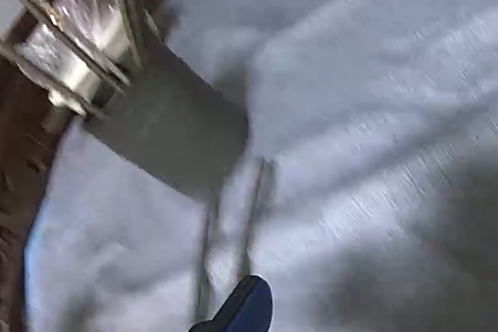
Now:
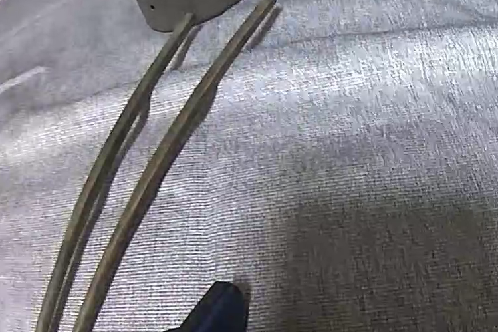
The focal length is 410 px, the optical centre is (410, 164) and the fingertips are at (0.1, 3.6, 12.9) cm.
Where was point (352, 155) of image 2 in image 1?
[357, 302]
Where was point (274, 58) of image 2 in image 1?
[281, 224]
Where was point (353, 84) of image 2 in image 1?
[344, 238]
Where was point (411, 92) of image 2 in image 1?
[390, 235]
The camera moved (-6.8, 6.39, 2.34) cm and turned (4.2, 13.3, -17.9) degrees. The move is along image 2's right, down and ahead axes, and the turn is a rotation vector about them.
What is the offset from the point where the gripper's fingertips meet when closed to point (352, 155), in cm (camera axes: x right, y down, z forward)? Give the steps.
Same point in image 1: (357, 302)
Lens distortion: small
Without the rotation = (357, 302) rotated by (-4.2, -13.3, 17.9) degrees = (204, 306)
Disparity in y = 306 - 155 = 151 px
Pixels from centre = 306 - 164 = 142 px
Depth = (focal length · move down - pixels from centre · move ahead) / disparity = (410 · 6.39 - 142 · 2.34) / 151 = (2619.9 - 332.28) / 151 = 2287.62 / 151 = 15.1 cm
Right of the camera = (x - centre x) · depth / focal length = (352 - 410) · 15.1 / 410 = -2.1 cm
Down from the camera = (y - centre y) · depth / focal length = (155 - 164) · 15.1 / 410 = -0.3 cm
From the fingertips = (right, down, depth) - fingertips = (-2.1, -0.3, 15.1) - (0.1, 3.6, 12.9) = (-2.2, -3.9, 2.2) cm
Between the fingers? no
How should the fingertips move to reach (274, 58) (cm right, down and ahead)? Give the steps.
Same point in image 1: (281, 224)
Lens distortion: large, but it has little effect on this depth
Without the rotation = (281, 224) rotated by (-4.2, -13.3, 17.9) degrees = (146, 199)
Disparity in y = 199 - 58 = 141 px
Pixels from centre = 199 - 164 = 35 px
Depth = (focal length · move down - pixels from centre · move ahead) / disparity = (410 · 6.39 - 35 · 2.34) / 141 = (2619.9 - 81.9) / 141 = 2538 / 141 = 18.0 cm
Right of the camera ≈ -6.4 cm
Down from the camera ≈ -4.9 cm
From the fingertips = (right, down, depth) - fingertips = (-6.4, -4.9, 18.0) - (0.1, 3.6, 12.9) = (-6.5, -8.5, 5.1) cm
Between the fingers? no
